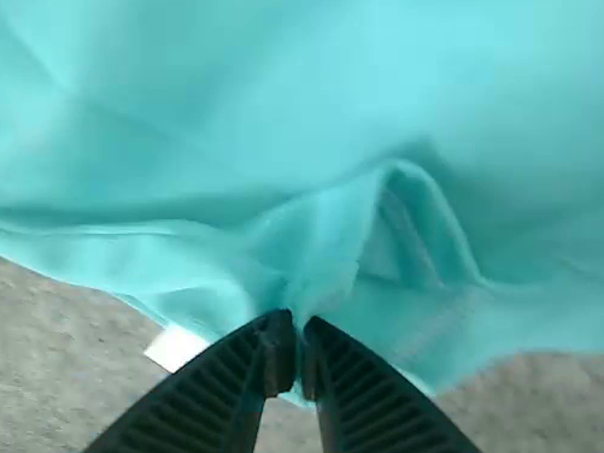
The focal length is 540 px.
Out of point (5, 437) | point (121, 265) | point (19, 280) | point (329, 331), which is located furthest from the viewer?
point (5, 437)

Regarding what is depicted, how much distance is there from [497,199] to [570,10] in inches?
1.88

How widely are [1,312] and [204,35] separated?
13.6cm

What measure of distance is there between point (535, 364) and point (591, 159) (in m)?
0.08

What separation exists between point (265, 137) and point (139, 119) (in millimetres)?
32

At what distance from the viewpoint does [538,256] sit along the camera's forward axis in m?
0.15

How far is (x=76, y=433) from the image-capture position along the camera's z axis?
0.24 meters

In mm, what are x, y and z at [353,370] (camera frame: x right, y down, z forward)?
(10, 29, 108)

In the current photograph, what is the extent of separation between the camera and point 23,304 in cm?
20.1

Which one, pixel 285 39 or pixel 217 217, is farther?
pixel 217 217

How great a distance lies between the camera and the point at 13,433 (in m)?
0.24

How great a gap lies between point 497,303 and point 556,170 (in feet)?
0.13

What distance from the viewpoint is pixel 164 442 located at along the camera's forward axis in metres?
0.09

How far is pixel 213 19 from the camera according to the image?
0.427ft

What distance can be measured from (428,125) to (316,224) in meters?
0.04

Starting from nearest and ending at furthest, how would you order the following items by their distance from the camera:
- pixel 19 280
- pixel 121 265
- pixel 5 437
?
1. pixel 121 265
2. pixel 19 280
3. pixel 5 437

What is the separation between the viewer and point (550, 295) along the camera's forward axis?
150mm

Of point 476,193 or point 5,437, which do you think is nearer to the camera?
point 476,193

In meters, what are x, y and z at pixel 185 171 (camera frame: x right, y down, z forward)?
(-0.031, -0.015, 0.149)

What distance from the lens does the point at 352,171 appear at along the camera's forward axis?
14.5cm

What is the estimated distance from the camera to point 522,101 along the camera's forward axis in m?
0.13

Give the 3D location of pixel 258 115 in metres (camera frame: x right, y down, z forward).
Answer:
(-0.011, -0.029, 0.141)

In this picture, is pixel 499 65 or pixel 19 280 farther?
pixel 19 280
